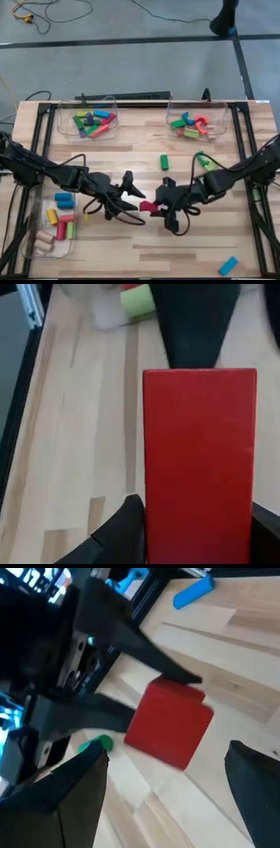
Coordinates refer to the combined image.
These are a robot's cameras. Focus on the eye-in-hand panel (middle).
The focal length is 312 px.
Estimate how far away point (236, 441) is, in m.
0.081
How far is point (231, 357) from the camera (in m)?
0.310
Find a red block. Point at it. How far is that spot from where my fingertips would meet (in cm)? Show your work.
Where the fingertips would meet: at (196, 512), depth ≈ 10.9 cm
Red block: at (199, 471), depth ≈ 8.3 cm
Forward = object depth - fingertip depth = 8.3 - 10.9 = -2.6 cm
Right of the fingertips ≈ -0.2 cm
Down from the fingertips ≈ -1.5 cm
Distance = √(forward² + right² + down²) = √((-2.6)² + (-0.2)² + (-1.5)²) = 3.0 cm
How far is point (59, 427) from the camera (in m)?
0.334
